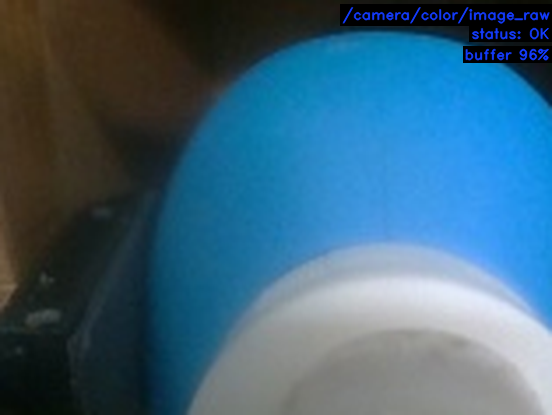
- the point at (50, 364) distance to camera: 2.8 in
